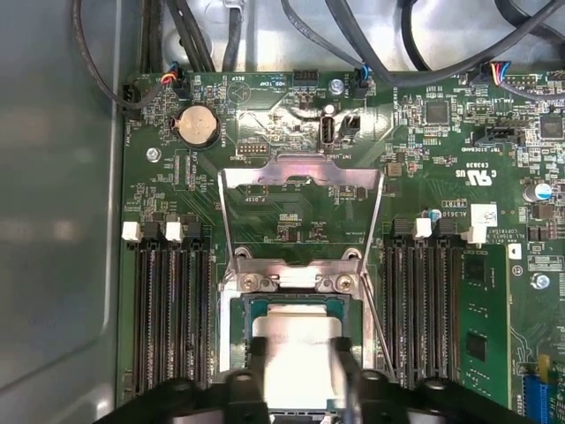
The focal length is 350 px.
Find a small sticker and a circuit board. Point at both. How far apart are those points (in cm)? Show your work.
Small sticker: at (483, 214), depth ≈ 17.5 cm
Circuit board: at (470, 309), depth ≈ 15.8 cm
Gap in the image plane ≈ 4.6 cm
Depth gap = 17.5 − 15.8 = 1.7 cm
Straight-line distance = √(gap in the image plane² + depth gap²) = √(4.6² + 1.7²) = 4.9 cm
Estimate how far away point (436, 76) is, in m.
0.17
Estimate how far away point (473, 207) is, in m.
0.17
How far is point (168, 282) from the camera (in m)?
0.17
